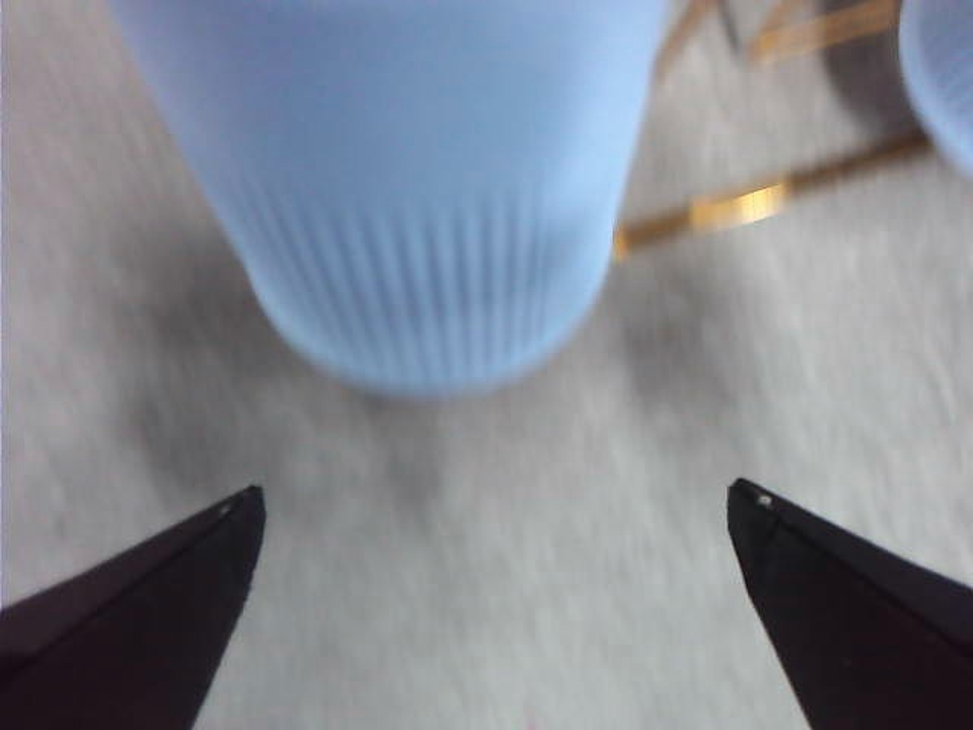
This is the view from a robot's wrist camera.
Which way sideways should the rack at pixel (x=738, y=207) move so that it sits halfway across the photo horizontally? left
Moving left or right — which one takes the gripper toward the ribbed blue cup at pixel (x=409, y=183)? left
If the gripper picked up the ribbed blue cup at pixel (x=409, y=183), would it bring it closer to the camera or farther from the camera to place it at the rack at pixel (x=738, y=207)? farther
